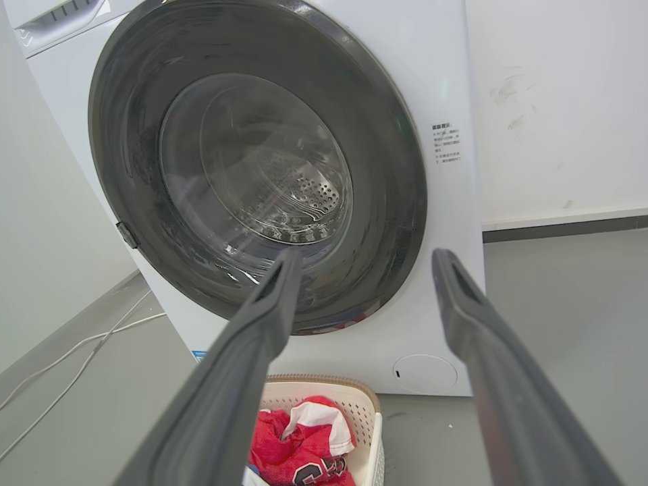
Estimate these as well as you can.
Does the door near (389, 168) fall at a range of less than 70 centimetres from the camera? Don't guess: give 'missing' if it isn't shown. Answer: Yep.
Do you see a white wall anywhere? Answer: Yep.
